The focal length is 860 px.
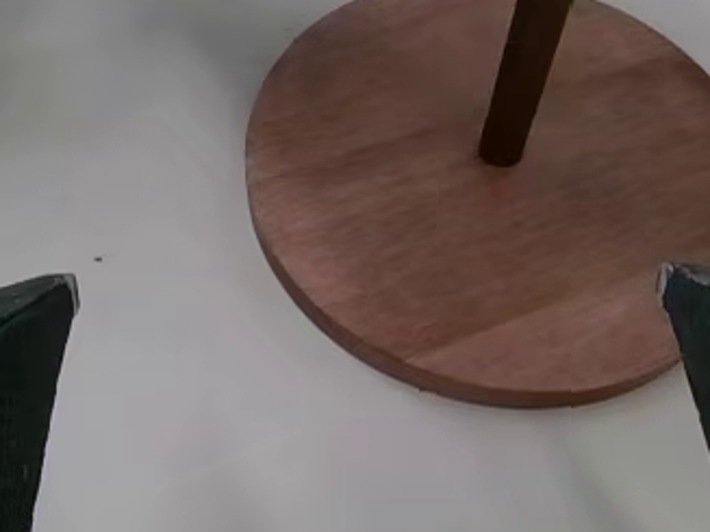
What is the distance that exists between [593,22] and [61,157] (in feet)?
0.547

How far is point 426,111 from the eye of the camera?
0.803 ft

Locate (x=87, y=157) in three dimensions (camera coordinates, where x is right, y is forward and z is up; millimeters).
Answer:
(-76, 238, 31)

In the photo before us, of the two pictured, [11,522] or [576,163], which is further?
[576,163]

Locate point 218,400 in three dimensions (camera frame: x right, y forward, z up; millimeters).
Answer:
(-33, 205, -32)

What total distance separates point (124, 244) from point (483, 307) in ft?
0.310

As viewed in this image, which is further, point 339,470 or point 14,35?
point 14,35

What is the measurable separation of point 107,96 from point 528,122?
0.123 m

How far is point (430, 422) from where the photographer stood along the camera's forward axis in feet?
0.679

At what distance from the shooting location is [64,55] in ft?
0.846

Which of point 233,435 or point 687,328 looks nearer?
point 687,328

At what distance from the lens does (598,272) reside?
0.222 m

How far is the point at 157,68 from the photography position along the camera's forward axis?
25.8cm

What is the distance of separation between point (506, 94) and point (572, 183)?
34mm

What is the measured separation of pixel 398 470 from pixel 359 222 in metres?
0.063

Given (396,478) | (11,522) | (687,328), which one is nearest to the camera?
(11,522)

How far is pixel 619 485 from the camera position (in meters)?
0.203

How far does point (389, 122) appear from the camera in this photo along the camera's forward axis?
242 mm

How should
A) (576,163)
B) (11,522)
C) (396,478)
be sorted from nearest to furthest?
(11,522)
(396,478)
(576,163)

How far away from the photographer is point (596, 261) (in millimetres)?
223

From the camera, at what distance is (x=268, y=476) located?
7.73 inches

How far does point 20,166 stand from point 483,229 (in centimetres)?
13.0

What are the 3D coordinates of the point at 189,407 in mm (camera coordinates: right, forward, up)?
(-39, 203, -34)
